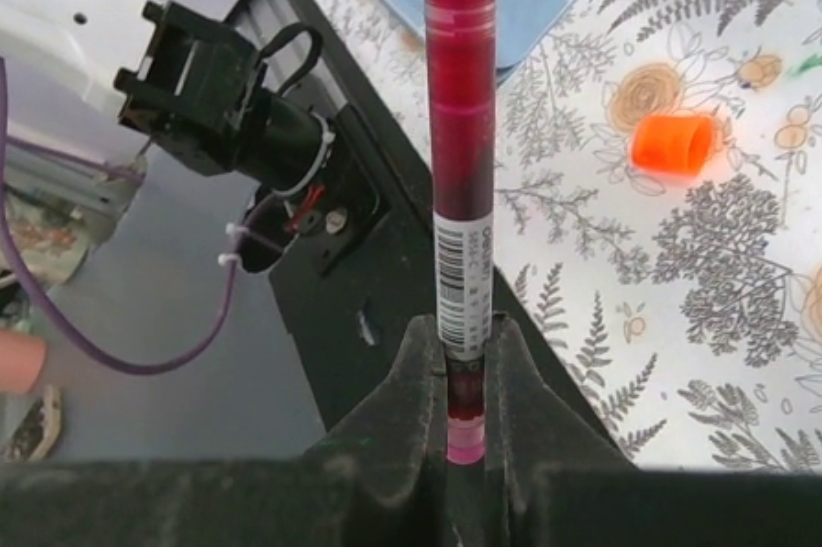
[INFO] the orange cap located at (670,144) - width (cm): 3.5
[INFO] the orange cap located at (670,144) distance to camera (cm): 32.0
